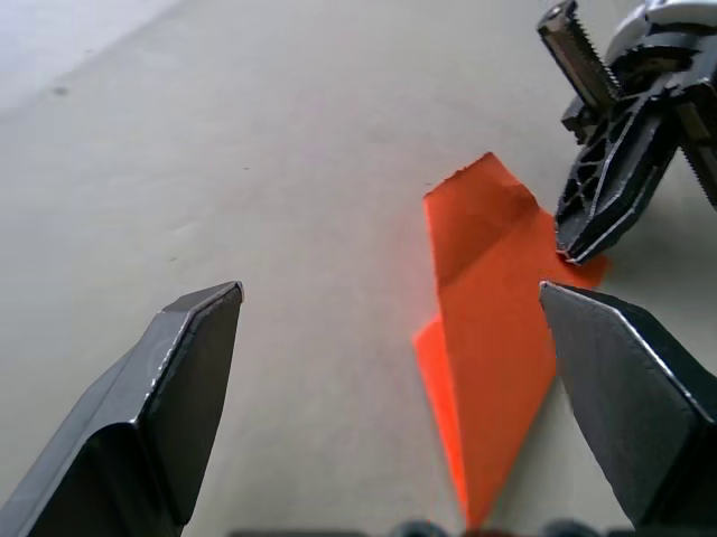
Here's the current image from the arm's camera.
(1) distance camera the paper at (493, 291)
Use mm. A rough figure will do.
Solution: 165 mm.
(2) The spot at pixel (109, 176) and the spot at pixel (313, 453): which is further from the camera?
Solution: The spot at pixel (109, 176).
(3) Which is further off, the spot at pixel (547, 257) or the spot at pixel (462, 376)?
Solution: The spot at pixel (547, 257).
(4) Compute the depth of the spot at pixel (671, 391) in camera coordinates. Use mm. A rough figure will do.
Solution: 62 mm.
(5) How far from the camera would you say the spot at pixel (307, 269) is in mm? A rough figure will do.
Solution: 150 mm.
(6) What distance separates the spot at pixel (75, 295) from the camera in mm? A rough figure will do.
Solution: 121 mm.
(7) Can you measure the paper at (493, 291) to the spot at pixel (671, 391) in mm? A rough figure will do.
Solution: 103 mm.
